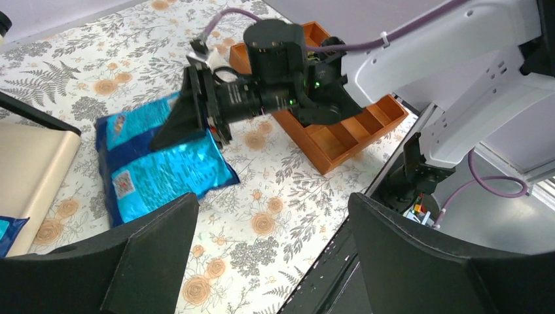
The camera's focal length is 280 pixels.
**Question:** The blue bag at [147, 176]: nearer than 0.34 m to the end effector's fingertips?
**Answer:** yes

